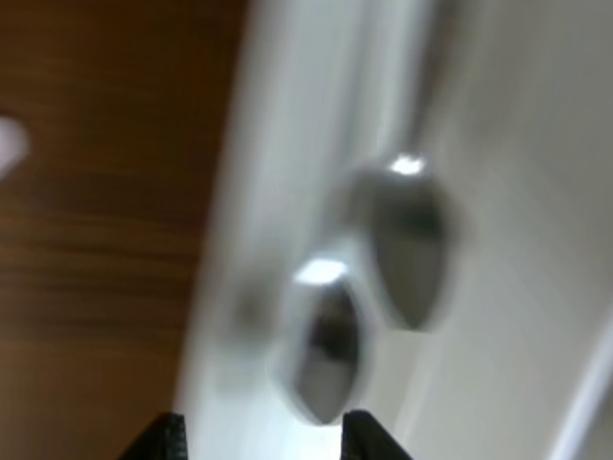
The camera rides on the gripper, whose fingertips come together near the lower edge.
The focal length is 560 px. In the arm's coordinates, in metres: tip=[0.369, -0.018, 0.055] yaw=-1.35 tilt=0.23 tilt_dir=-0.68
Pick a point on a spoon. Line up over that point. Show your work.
Spoon: pixel (407, 204)
Where the gripper would land: (223, 291)
Offset right in the picture: about 0.053 m
Offset up in the picture: about 0.024 m
Picture right, in the arm's axes = (cos(yaw), sin(yaw)) = (cos(-1.35), sin(-1.35)) = (0.219, -0.976)
Picture up, in the arm's axes = (-sin(yaw), cos(yaw)) = (0.976, 0.219)
Move = offset right * picture right + offset up * picture up = 0.053 * (0.219, -0.976) + 0.024 * (0.976, 0.219) = (0.035, -0.046) m
Target = tip + move = (0.369, -0.018) + (0.035, -0.046) = (0.404, -0.064) m
Distance to move = sqrt(0.035^2 + (-0.046)^2) = 0.058 m
Lined up before moving (within 0.02 m)? 0.058 >= 0.02, so no
